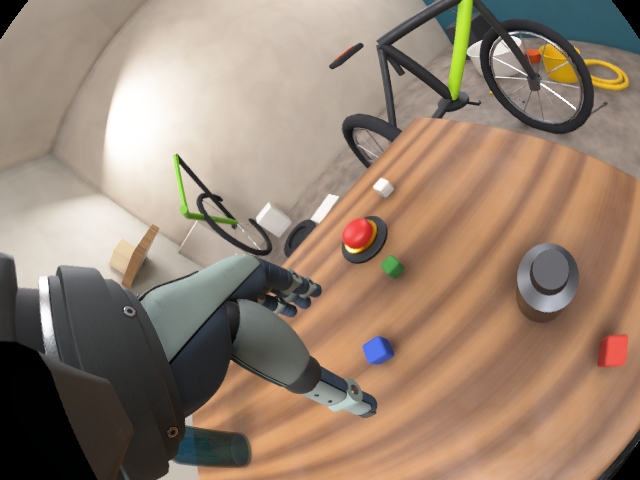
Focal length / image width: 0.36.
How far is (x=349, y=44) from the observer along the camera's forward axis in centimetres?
184.1

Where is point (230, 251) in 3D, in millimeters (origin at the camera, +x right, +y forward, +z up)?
(-995, 2395, -128)

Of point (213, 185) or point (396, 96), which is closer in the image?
point (213, 185)

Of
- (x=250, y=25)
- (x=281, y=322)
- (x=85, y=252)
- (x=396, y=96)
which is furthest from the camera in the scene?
(x=396, y=96)

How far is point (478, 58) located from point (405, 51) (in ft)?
3.92

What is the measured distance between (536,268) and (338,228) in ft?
0.87

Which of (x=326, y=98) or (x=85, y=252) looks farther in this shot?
(x=326, y=98)

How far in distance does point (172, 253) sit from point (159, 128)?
1315mm

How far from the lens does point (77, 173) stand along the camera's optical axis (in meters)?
1.41

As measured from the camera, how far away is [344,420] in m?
0.17

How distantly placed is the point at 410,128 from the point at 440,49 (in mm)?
3433

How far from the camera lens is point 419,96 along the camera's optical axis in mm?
1933

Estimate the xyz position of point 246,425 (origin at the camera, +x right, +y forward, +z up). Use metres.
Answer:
(-0.106, 0.240, -0.268)

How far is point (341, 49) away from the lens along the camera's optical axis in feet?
6.08

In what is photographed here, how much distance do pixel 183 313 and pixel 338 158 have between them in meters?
2.55

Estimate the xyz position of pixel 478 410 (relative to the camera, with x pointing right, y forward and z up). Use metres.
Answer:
(0.114, 0.102, -0.123)

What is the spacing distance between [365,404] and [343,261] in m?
0.21

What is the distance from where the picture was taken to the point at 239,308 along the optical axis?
0.248ft

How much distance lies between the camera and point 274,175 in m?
2.33

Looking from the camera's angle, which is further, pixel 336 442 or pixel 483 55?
pixel 483 55

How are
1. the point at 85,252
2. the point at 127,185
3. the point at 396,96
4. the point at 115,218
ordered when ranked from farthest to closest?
the point at 396,96
the point at 127,185
the point at 115,218
the point at 85,252

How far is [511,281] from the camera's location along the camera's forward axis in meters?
0.14

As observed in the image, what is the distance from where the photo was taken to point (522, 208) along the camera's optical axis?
5.92 inches
